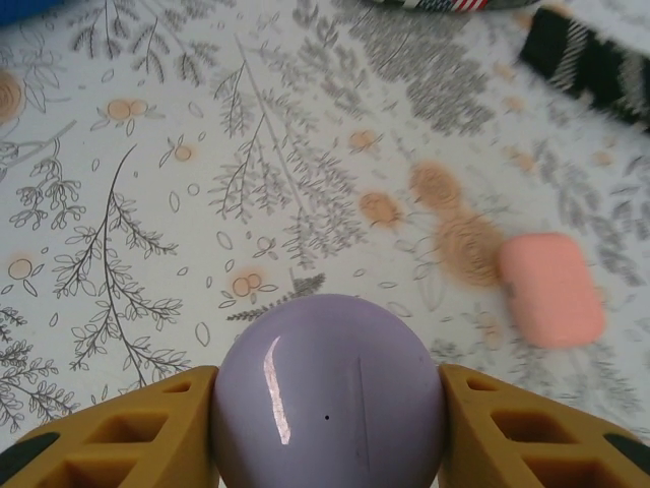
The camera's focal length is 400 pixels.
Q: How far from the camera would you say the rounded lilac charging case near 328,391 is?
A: 78 millimetres
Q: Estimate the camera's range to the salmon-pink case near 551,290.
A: 195 millimetres
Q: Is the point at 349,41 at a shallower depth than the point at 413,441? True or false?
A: false
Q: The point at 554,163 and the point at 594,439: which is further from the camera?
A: the point at 554,163
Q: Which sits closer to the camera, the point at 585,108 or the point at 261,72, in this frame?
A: the point at 261,72
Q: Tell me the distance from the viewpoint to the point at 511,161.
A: 251 millimetres
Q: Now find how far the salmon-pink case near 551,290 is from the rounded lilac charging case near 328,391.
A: 160 millimetres
